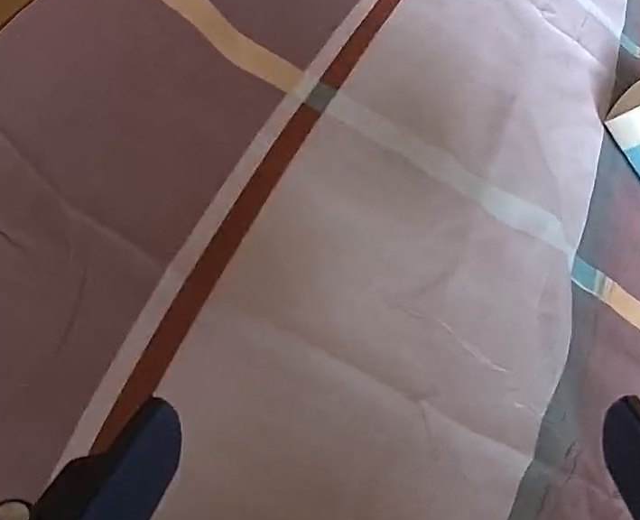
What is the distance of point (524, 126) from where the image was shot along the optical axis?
26.9cm

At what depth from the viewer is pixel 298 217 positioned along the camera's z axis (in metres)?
0.213

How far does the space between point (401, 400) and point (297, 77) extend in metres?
0.141

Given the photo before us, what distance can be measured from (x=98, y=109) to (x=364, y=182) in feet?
0.363

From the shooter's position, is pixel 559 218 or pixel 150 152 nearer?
pixel 150 152

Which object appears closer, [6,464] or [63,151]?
[6,464]

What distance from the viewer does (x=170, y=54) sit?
208 millimetres

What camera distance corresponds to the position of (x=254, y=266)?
0.201 meters

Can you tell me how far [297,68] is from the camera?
0.765 feet

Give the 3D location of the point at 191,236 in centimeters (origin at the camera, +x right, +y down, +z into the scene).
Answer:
(-4.6, -0.8, 19.6)

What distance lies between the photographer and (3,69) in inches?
6.83

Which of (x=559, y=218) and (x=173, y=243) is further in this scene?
(x=559, y=218)

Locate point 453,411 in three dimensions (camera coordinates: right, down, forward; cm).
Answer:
(5.2, 6.0, 21.0)

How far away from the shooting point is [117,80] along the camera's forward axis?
7.70 inches

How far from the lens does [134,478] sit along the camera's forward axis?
0.091m

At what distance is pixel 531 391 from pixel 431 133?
4.92 inches

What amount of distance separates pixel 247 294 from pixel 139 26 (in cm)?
11.7
